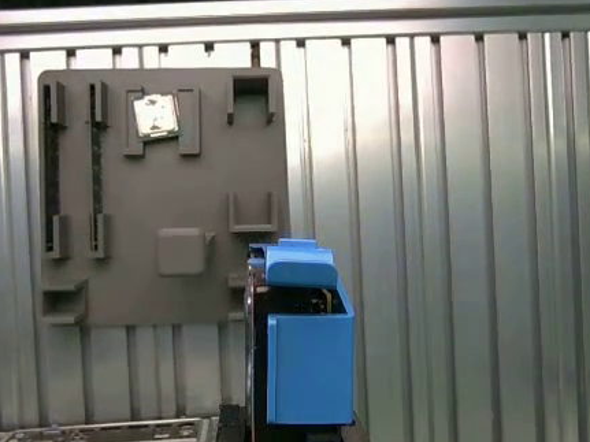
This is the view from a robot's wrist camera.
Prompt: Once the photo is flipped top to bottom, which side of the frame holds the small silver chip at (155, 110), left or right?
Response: left

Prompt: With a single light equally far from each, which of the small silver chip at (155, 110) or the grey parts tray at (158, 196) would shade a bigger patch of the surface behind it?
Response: the grey parts tray

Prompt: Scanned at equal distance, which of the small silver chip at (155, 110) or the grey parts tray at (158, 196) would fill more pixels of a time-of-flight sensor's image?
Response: the grey parts tray

